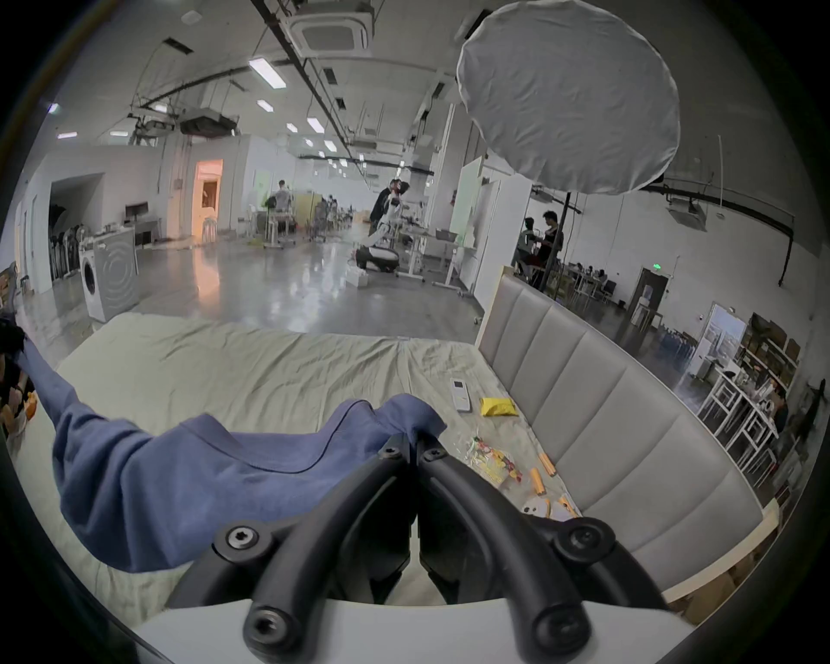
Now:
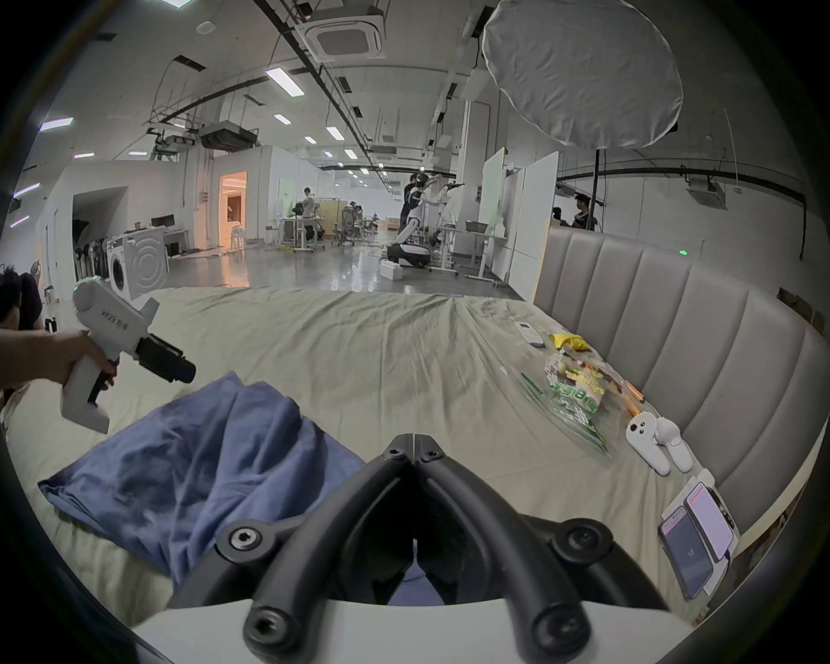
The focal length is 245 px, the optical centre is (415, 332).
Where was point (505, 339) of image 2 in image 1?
[435, 403]
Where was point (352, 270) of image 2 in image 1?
[322, 268]
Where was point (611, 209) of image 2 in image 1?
[588, 217]
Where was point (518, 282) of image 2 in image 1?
[483, 295]
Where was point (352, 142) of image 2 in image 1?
[332, 134]
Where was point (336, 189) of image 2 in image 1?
[313, 179]
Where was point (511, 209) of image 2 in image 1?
[483, 219]
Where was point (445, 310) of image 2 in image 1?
[386, 363]
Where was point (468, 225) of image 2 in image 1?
[438, 233]
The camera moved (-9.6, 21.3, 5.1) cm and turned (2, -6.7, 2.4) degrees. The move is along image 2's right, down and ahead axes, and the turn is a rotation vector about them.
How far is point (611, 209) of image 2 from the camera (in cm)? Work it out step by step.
Match in image 1: (588, 217)
Lens distortion: too large to triangulate
Depth ≈ 520.4 cm
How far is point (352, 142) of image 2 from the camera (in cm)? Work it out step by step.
Match in image 1: (332, 134)
Lens distortion: too large to triangulate
Depth ≈ 564.7 cm
